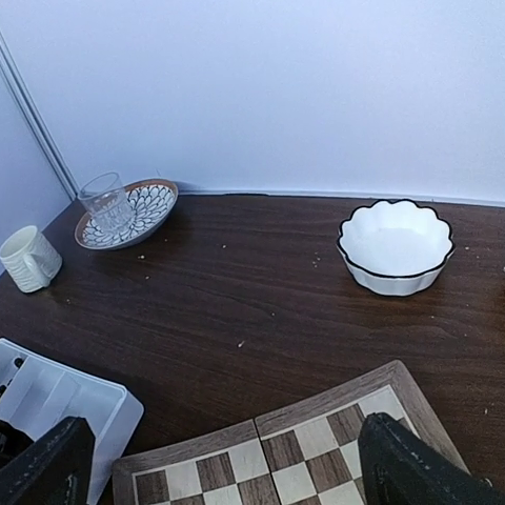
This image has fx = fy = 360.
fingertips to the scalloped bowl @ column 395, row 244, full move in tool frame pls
217 mm right, 73 mm down, 321 mm forward

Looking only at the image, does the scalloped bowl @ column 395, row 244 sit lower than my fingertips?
no

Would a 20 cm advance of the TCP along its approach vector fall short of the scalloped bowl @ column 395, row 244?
yes

